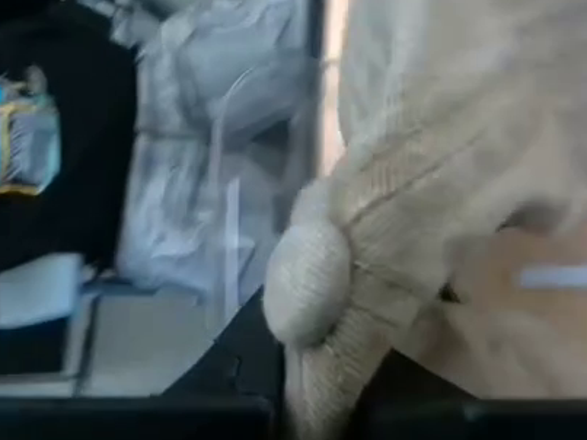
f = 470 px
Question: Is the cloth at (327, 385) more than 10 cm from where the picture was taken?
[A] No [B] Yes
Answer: [A]

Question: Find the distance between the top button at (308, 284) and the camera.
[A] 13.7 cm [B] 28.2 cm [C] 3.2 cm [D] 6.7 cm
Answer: [D]

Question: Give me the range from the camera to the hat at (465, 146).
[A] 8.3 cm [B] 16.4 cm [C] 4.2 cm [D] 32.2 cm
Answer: [A]

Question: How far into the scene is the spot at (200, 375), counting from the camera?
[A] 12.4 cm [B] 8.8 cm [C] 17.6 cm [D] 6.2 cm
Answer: [D]

